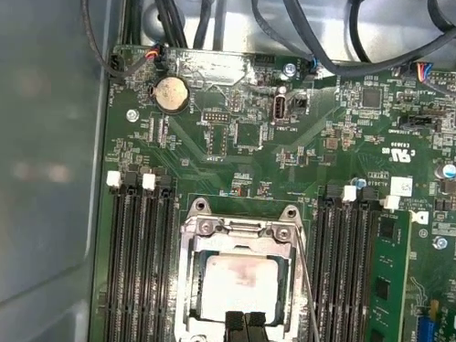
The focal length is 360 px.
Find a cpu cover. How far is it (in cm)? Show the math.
Location: (237, 229)
Endpoints: (179, 276), (302, 284)
Size in the image = sqrt((302 - 179)^2 + (284 - 276)^2) = 123 px
Physical size ≈ 7.4 cm
Distance from the camera = focal length * physical size / size in the image = 360 * 7.4 / 123 = 21.7 cm
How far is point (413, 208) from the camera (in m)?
0.22
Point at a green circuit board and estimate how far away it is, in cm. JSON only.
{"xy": [237, 136], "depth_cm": 22.3}
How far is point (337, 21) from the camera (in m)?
0.24
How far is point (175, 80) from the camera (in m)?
0.22
